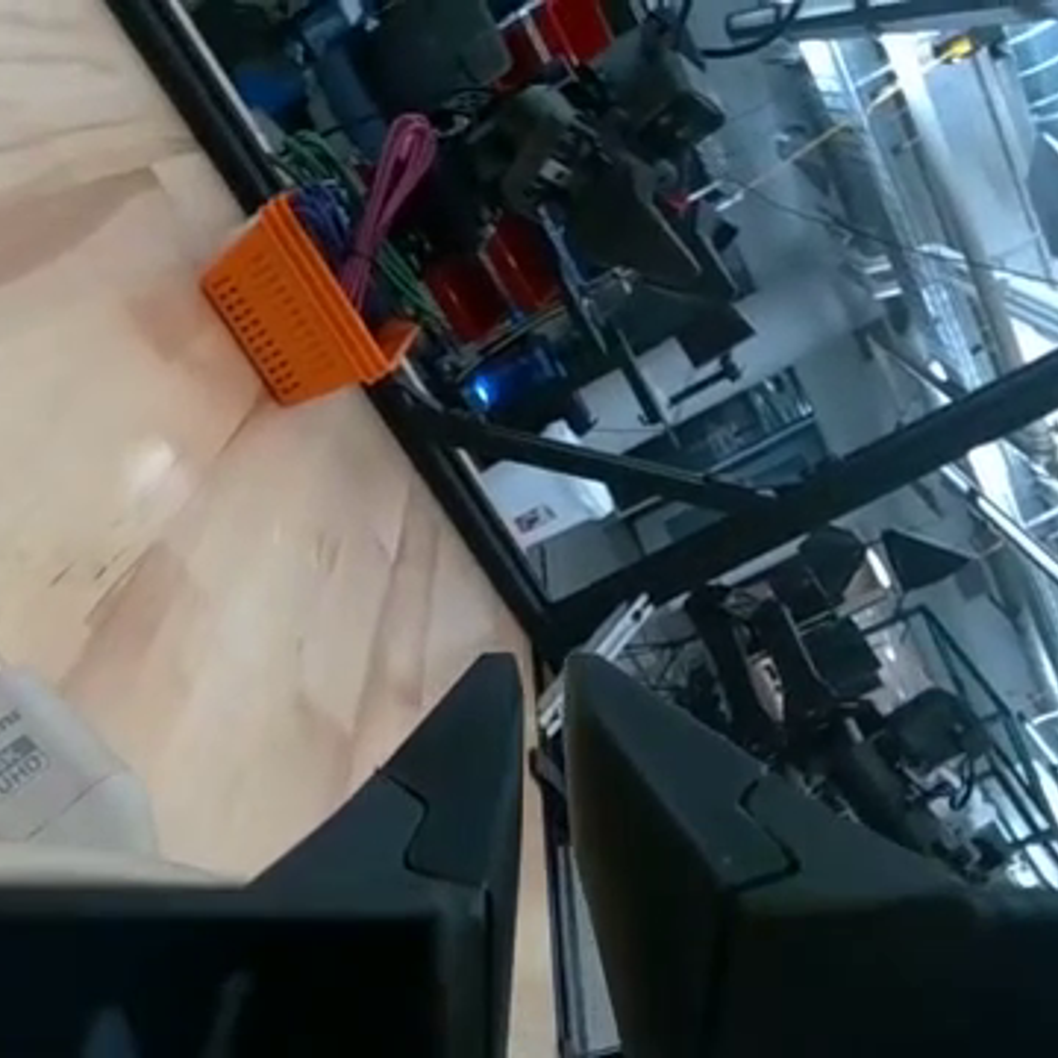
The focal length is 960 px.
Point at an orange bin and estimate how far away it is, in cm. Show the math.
Location: (271, 289)
Edges: (233, 246), (363, 381)
Apparent size = √((363 − 233)² + (381 − 246)²) = 187 px
True size ≈ 10.3 cm
Depth = focal length × true size ÷ apparent size = 960 × 10.3 ÷ 187 = 52.9 cm
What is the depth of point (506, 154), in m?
0.558
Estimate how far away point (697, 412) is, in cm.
408.5
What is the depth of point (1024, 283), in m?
3.749
